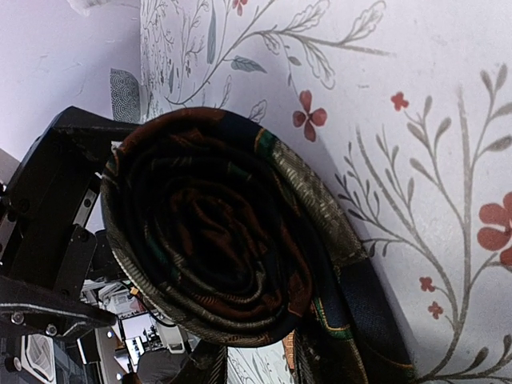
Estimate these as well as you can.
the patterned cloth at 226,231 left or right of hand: Left.
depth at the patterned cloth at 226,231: 3.0 in.
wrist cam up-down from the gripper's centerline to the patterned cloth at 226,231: Up: 1.7 in.
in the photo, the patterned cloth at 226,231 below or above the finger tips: Above.
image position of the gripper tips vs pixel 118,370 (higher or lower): Higher.
